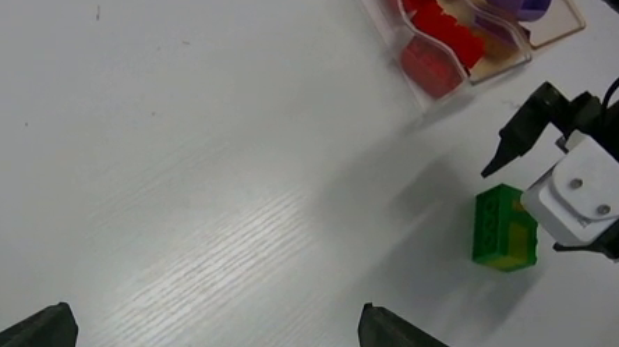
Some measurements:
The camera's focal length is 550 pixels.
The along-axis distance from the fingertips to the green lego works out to 0.21 m.
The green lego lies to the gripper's right.
